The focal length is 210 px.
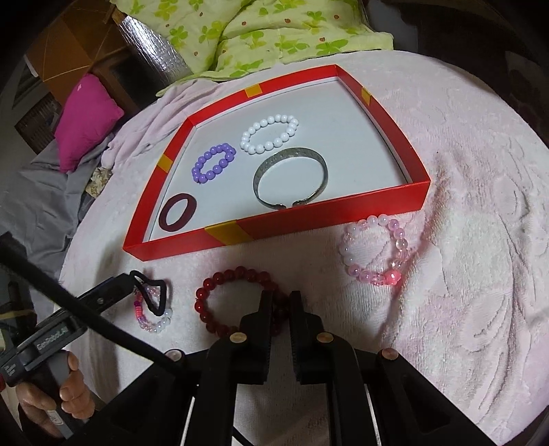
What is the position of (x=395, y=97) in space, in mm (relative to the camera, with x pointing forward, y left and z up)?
(198, -155, 191)

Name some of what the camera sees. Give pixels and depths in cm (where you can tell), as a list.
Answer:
- maroon bangle (177, 212)
- white bead bracelet (269, 132)
- pink-white bead bracelet (153, 305)
- green floral quilt (247, 31)
- red tray (343, 209): 12.4 cm
- red bead bracelet (220, 291)

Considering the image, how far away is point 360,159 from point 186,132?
0.940 ft

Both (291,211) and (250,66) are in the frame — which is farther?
(250,66)

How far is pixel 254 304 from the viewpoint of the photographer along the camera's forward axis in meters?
0.14

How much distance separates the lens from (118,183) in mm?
409

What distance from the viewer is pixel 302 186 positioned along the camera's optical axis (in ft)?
0.53

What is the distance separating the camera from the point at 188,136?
299mm

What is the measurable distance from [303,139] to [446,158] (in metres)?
0.14

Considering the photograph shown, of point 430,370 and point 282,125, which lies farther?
point 282,125

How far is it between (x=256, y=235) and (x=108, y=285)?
0.438 feet

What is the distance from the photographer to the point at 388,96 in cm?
20.1

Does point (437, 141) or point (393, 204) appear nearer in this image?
point (393, 204)

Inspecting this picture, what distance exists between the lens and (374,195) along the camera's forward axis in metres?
0.11

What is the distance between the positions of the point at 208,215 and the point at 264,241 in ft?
0.21

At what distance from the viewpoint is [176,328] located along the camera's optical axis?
0.485 feet

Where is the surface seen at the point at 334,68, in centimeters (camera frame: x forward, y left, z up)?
(23.1, -8.5, 26.2)

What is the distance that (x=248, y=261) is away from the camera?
0.15 meters
